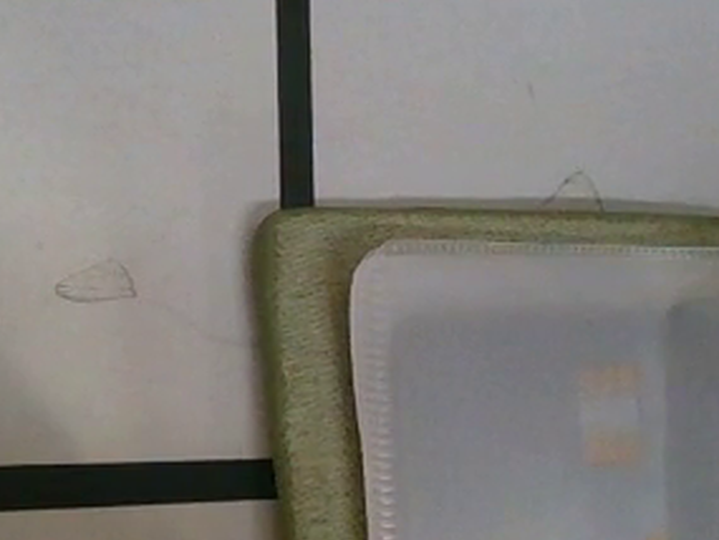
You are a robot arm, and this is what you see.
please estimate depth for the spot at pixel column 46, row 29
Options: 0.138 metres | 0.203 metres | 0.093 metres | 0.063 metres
0.093 metres
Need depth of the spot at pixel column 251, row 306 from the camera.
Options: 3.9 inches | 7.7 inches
3.9 inches
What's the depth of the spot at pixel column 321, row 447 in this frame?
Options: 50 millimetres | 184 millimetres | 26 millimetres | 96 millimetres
96 millimetres
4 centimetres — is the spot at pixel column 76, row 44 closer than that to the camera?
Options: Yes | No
No
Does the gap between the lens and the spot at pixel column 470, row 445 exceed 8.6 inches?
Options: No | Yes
No
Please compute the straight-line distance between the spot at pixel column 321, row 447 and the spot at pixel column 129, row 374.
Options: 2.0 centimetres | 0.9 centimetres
2.0 centimetres
